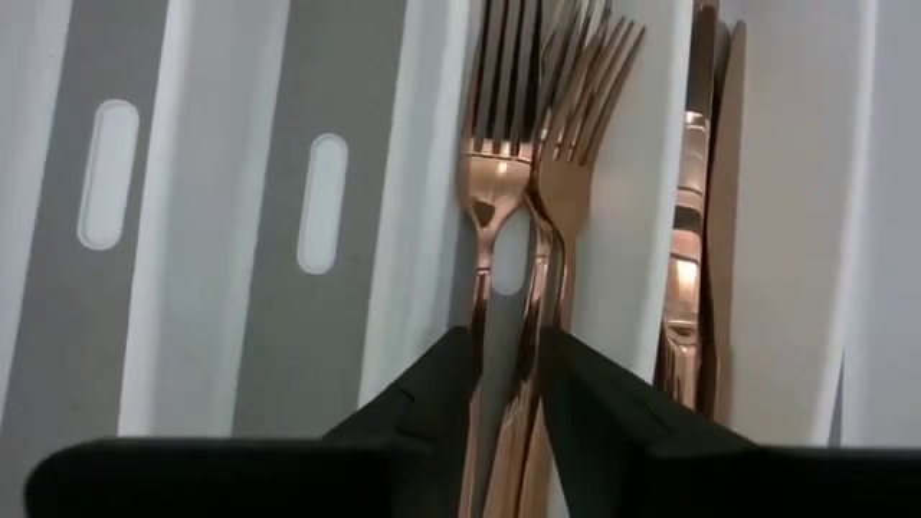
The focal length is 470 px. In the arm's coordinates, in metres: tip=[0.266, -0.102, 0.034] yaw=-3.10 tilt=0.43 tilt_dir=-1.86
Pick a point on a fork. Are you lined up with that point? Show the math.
Fork: pixel (494, 167)
Where the gripper would land: (479, 326)
Offset right in the picture ≈ 0.000 m
Offset up in the picture ≈ 0.044 m
Picture right, in the arm's axes = (cos(yaw), sin(yaw)) = (cos(-3.10), sin(-3.10)) = (-0.999, -0.042)
Picture up, in the arm's axes = (-sin(yaw), cos(yaw)) = (0.042, -0.999)
Move = offset right × picture right + offset up × picture up = 0.000 × (-0.999, -0.042) + 0.044 × (0.042, -0.999) = (0.002, -0.044) m
Target = tip + move = (0.266, -0.102) + (0.002, -0.044) = (0.268, -0.146) m
Length of the move = √(0.002² + (-0.044)²) = 0.044 m
Lined up (within 0.02 m)? 0.044 ≥ 0.02, so no
